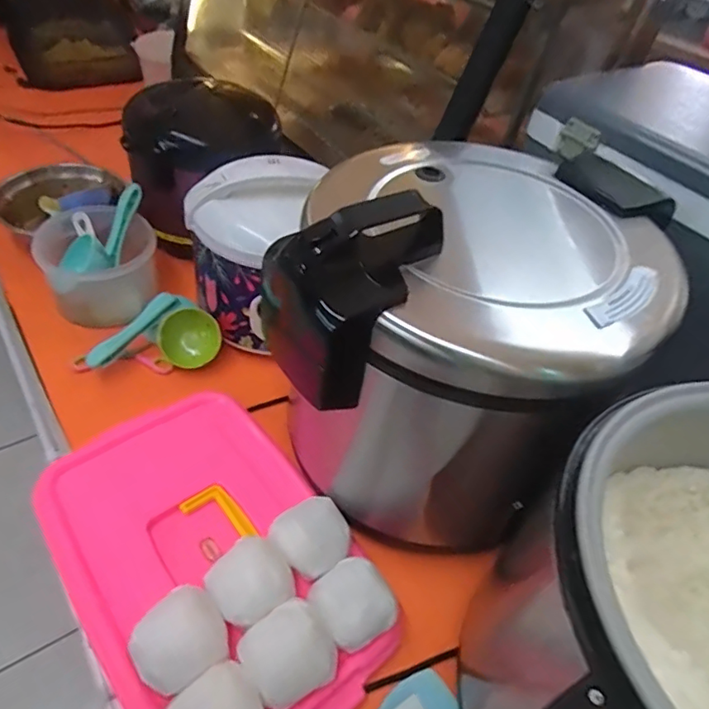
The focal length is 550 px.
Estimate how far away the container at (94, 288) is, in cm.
89.0
